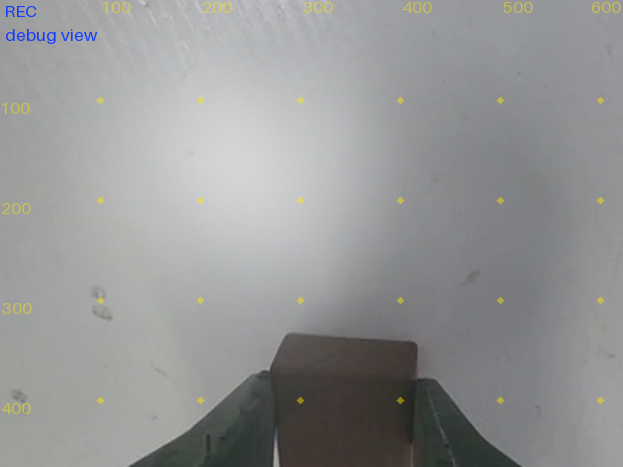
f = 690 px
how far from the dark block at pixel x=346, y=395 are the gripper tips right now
8 millimetres
